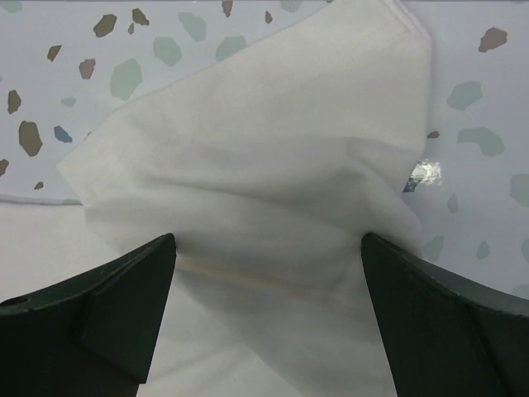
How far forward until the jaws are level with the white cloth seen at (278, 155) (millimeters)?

I'd say 29 millimeters.

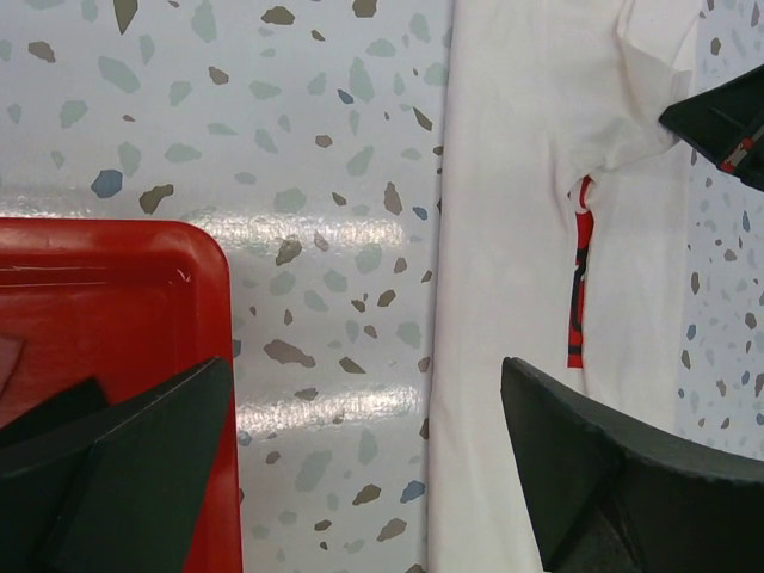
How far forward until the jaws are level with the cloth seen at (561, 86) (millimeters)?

I'd say 272 millimeters.

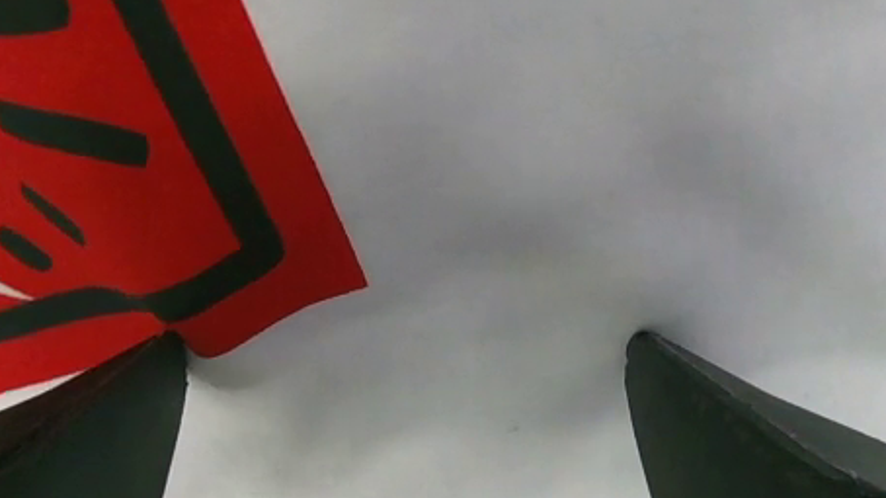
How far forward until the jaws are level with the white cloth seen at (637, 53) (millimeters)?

I'd say 21 millimeters.

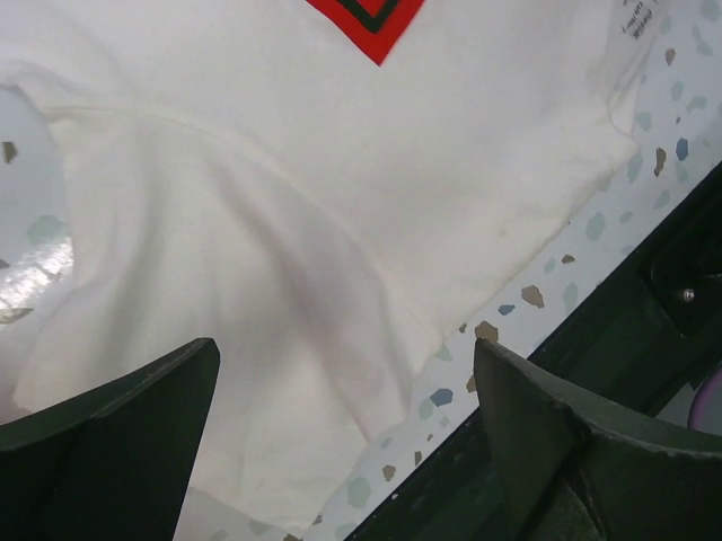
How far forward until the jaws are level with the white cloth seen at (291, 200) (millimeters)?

I'd say 108 millimeters.

